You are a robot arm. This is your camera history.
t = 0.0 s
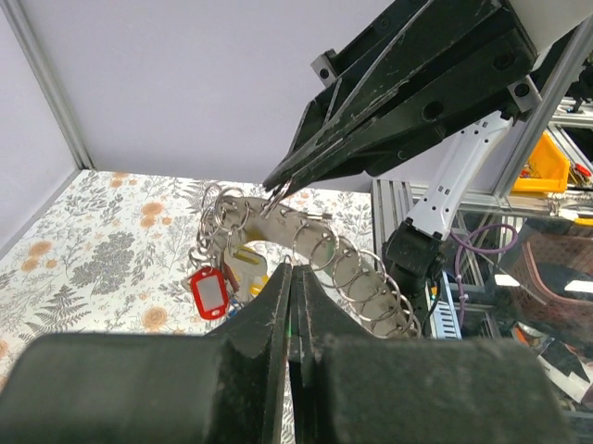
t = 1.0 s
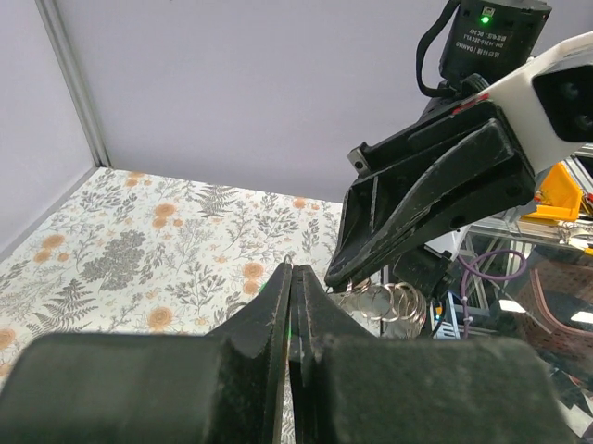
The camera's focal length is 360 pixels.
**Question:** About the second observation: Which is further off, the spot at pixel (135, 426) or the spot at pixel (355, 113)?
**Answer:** the spot at pixel (355, 113)

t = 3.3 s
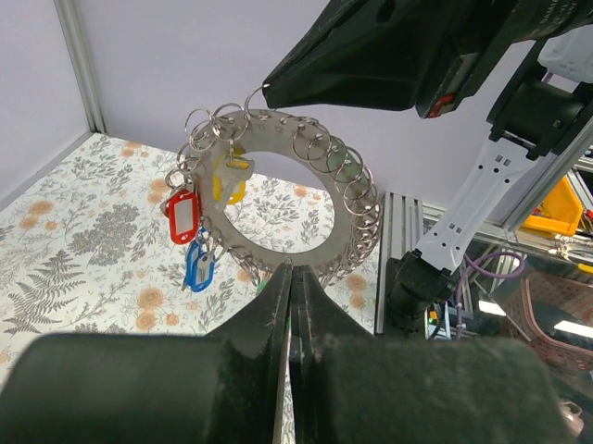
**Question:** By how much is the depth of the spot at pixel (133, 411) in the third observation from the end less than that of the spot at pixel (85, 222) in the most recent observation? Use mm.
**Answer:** 636 mm

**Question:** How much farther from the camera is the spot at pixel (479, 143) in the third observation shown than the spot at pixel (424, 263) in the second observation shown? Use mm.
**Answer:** 194 mm

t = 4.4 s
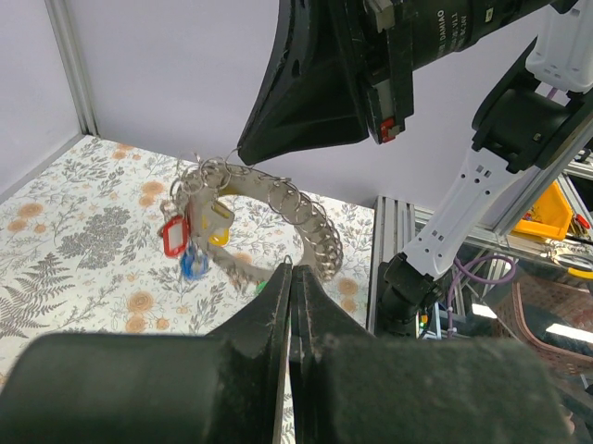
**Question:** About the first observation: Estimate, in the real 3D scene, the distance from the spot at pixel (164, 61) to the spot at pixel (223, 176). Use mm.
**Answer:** ~293 mm

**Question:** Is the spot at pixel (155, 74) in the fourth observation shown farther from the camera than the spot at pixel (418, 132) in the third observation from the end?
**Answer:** yep

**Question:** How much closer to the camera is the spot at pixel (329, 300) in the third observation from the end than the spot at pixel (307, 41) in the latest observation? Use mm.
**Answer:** 49 mm

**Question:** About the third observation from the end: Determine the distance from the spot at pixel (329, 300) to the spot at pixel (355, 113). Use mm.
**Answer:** ~716 mm

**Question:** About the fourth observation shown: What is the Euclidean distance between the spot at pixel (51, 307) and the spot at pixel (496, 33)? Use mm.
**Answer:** ~841 mm

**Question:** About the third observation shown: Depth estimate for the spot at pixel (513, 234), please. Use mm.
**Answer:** ~834 mm

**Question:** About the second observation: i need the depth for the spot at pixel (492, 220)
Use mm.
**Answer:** ~842 mm

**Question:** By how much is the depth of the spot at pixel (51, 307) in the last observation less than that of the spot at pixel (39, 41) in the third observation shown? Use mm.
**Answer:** 138 mm

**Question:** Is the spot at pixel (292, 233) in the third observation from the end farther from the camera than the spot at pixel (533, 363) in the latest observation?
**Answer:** yep

